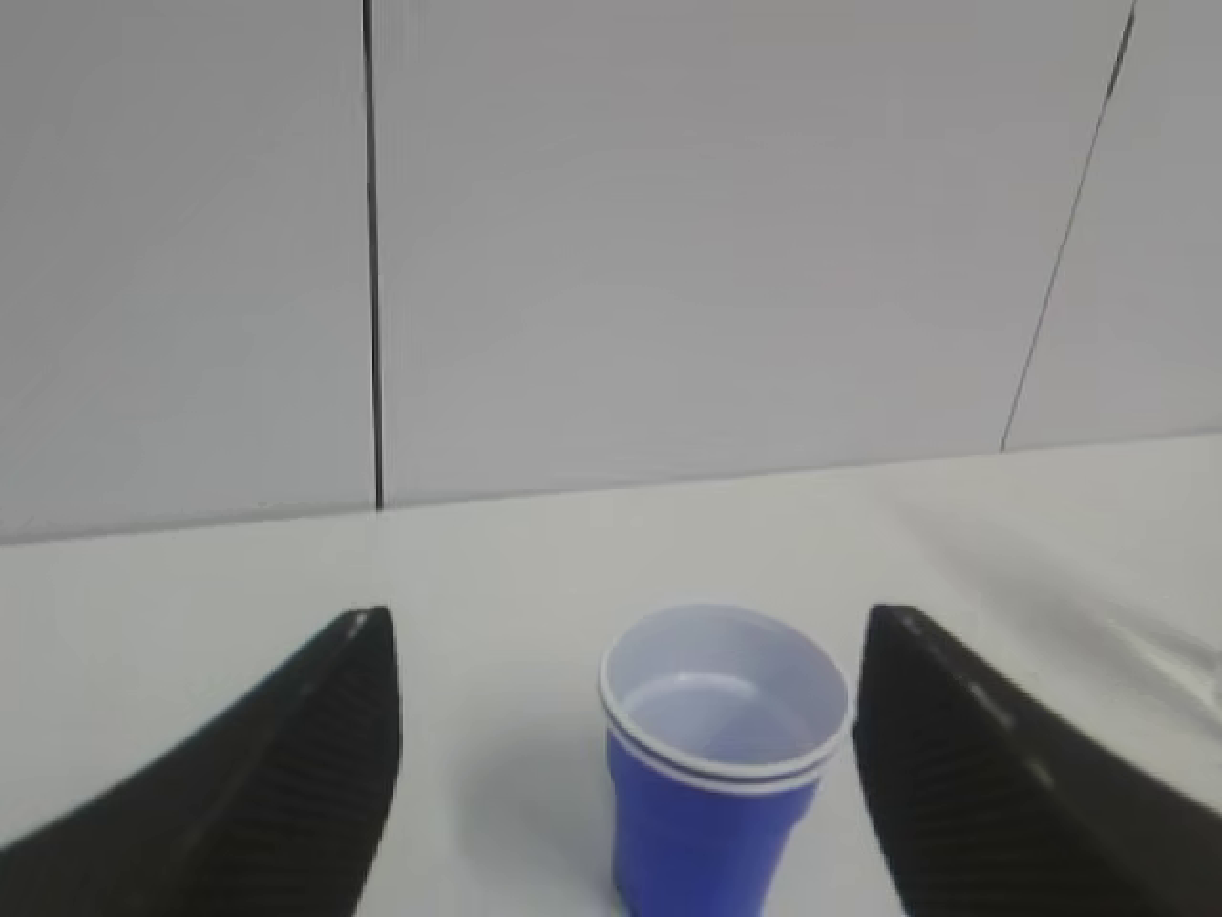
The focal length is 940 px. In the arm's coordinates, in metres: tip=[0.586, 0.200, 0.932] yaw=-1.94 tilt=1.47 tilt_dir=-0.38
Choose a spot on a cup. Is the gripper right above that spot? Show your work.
Cup: pixel (718, 780)
Where the gripper would land: below the picture
Error right in the picture ≈ 0.037 m
Error up in the picture ≈ 0.081 m
Picture right, in the arm's axes = (cos(yaw), sin(yaw)) = (cos(-1.94), sin(-1.94)) = (-0.361, -0.933)
Picture up, in the arm's axes = (-sin(yaw), cos(yaw)) = (0.933, -0.361)
Move = error right × picture right + error up × picture up = 0.037 × (-0.361, -0.933) + 0.081 × (0.933, -0.361) = (0.062, -0.064) m
Target = tip + move = (0.586, 0.200) + (0.062, -0.064) = (0.648, 0.136) m
Length of the move = √(0.062² + (-0.064)²) = 0.089 m
Lined up (within 0.02 m)? 0.089 ≥ 0.02, so no
